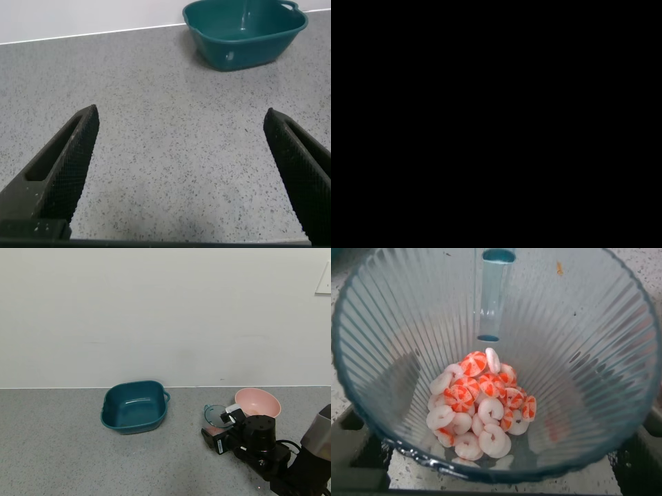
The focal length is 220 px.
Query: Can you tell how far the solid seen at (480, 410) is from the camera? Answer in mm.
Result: Around 121 mm.
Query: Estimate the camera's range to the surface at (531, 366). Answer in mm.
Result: Around 154 mm.
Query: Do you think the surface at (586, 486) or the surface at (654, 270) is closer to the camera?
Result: The surface at (586, 486).
